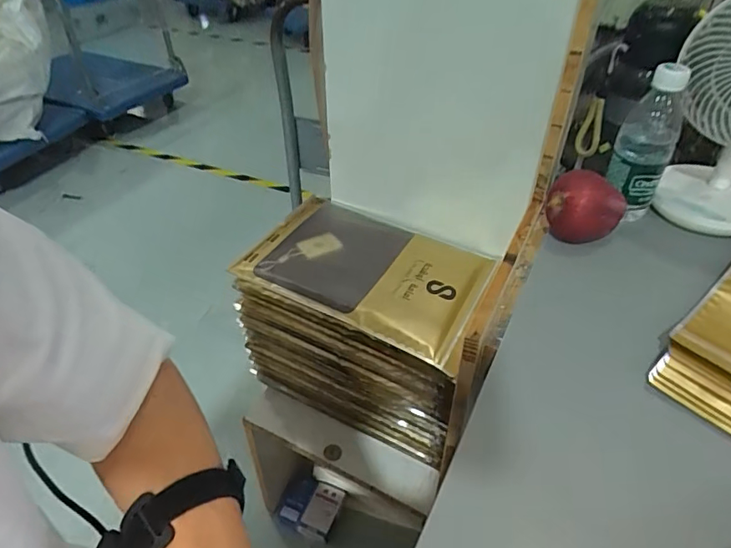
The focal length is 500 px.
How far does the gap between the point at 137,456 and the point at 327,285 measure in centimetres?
41.3

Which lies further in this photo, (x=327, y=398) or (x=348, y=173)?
(x=348, y=173)

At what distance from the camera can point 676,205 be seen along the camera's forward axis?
1.937 ft

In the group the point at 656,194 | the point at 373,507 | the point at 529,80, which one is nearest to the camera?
the point at 656,194

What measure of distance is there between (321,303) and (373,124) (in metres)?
0.336

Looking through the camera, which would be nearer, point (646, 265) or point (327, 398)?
point (646, 265)

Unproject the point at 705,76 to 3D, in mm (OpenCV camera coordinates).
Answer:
(354, -206, 518)

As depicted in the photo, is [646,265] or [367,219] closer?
[646,265]

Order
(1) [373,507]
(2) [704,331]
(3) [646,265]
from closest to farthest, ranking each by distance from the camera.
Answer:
1. (2) [704,331]
2. (3) [646,265]
3. (1) [373,507]

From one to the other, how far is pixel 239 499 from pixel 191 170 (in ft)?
5.962

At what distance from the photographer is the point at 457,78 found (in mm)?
616

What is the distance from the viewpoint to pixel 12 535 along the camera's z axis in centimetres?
25.7

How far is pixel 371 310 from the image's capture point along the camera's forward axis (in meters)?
0.674

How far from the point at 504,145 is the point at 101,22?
6.102ft

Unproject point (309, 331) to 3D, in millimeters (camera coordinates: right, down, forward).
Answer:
(-79, 82, 712)

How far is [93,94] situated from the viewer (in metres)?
2.103

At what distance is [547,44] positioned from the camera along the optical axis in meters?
0.592

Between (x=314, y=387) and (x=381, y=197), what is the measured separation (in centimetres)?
51.4

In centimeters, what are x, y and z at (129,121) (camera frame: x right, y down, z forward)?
(-116.6, -75.2, 247.1)

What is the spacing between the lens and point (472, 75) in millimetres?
616

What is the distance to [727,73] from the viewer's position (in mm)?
517

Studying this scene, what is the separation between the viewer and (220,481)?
1.041ft

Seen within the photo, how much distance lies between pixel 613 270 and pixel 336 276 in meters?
0.358
